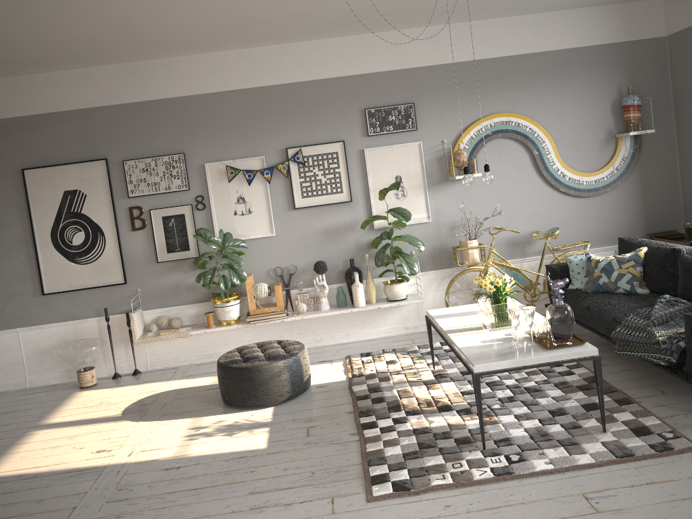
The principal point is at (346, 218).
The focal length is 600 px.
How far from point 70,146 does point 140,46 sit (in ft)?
4.31

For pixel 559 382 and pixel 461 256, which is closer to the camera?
pixel 559 382

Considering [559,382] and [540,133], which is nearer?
[559,382]

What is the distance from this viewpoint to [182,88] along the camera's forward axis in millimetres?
5793

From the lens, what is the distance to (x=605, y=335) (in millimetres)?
4488

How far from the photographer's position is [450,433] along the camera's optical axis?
361cm

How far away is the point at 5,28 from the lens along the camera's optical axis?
424 centimetres

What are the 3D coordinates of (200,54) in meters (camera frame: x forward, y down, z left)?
(5.78, -1.59, 1.41)

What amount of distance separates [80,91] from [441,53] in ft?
11.5

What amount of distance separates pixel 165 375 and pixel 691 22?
5.96m

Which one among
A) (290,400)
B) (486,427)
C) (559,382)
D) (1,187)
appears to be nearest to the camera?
(486,427)

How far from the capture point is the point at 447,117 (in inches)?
234

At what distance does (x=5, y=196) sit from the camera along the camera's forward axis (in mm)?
5769

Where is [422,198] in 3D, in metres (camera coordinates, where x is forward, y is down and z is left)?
(5.96, -0.20, -0.76)

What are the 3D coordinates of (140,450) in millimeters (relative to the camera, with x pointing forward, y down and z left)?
(4017, 1557, 1378)

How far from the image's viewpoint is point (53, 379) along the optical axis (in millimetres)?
5884

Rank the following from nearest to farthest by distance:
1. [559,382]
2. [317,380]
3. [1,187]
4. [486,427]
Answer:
[486,427] < [559,382] < [317,380] < [1,187]

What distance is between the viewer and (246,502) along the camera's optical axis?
3163 mm

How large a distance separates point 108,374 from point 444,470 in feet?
13.0

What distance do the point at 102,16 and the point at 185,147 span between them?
1738 mm

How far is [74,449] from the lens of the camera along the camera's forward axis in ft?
13.7

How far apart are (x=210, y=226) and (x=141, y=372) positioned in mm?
1583

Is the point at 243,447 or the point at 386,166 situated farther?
the point at 386,166
